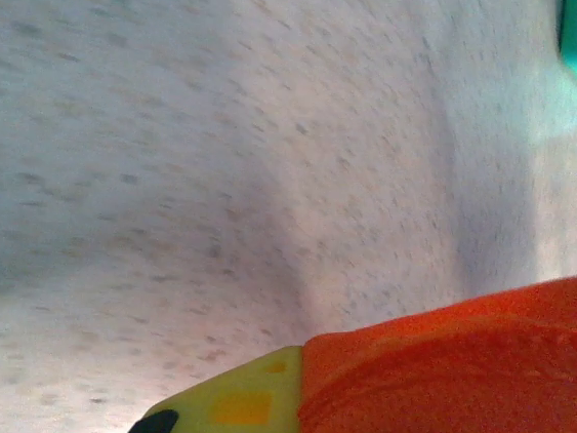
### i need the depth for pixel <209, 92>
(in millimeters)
That's 138mm.

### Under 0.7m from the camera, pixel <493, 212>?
Yes

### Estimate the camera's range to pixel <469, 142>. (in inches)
I'd say 10.5in.

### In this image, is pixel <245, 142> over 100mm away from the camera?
Yes

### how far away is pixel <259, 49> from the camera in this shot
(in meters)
It's 0.151m away.

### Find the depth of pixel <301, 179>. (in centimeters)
17.0cm, roughly.

